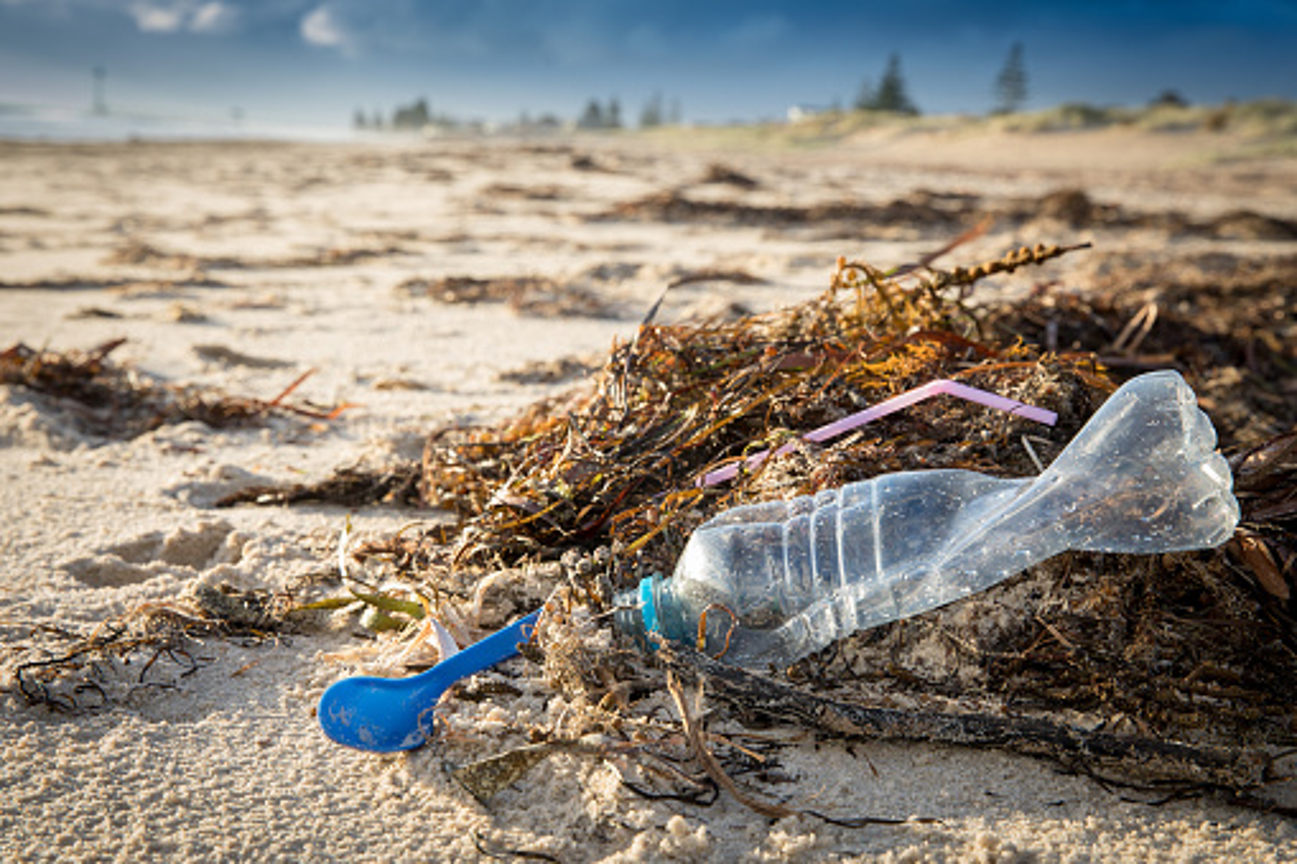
What's the camera's distance to the pink drinking straw at pixel (882, 414)? Roughly is fine.
39 cm
Checking: how far is the pink drinking straw at pixel (882, 414) from the driftwood stick at pixel (969, 730)? Roughly is fine.
13 cm
The surface at (1053, 709) — depth? Roughly is fine.
33 cm
Give me the depth of the plastic rubbish at pixel (938, 536). Roughly is fine.
34 cm
Tell me by how much the surface at (156, 638) is farther from the camera than the driftwood stick at pixel (969, 730). Roughly is fine.
5 cm
Let me know the depth of the surface at (1262, 704). Roughly is fine.
32 cm
